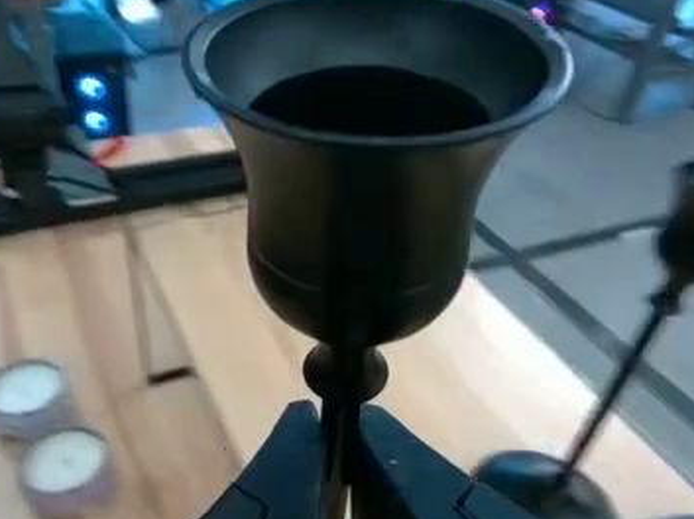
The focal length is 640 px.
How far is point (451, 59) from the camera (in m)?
0.09
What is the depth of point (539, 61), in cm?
8.1
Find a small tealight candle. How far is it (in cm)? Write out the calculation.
Location: (67, 462)
Endpoints: (22, 489), (110, 460)
Apparent size = √((110 - 22)² + (489 - 460)²) = 93 px
Actual size ≈ 5.7 cm
Depth = focal length · actual size / apparent size = 640 · 5.7 / 93 = 39.2 cm
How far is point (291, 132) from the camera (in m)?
0.07
